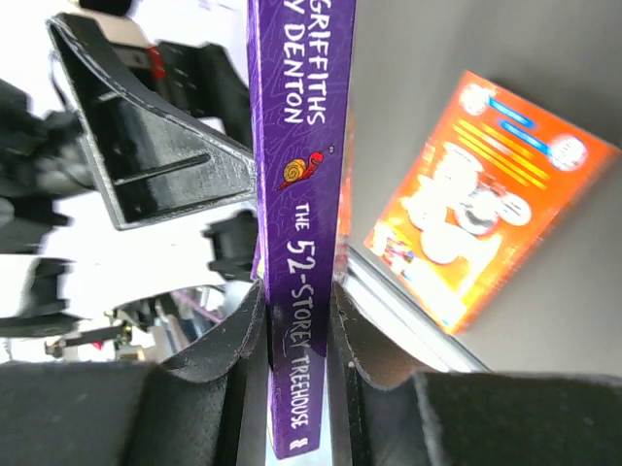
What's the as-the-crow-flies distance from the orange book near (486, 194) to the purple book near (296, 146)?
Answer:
Close to 272 mm.
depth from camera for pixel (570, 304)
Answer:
I'd estimate 285 mm.
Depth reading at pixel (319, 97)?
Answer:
I'd estimate 86 mm.
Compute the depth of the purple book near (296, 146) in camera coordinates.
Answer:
About 90 mm from the camera.
